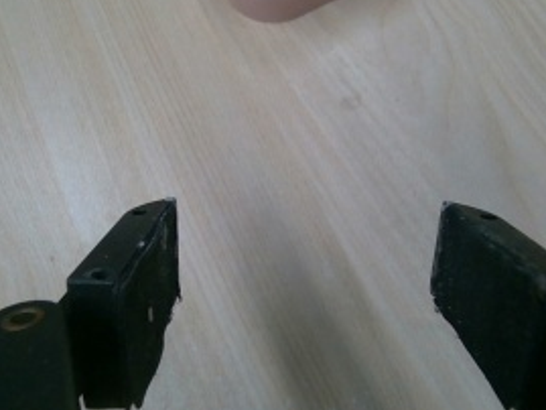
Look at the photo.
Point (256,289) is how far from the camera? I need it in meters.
Around 0.149 m.
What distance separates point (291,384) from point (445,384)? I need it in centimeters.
Around 4.9 cm.
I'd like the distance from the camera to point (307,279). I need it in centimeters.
Around 15.0 cm.
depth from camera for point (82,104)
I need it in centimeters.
Around 16.7 cm.
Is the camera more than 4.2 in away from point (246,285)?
Yes.
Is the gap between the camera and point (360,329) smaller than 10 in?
Yes.
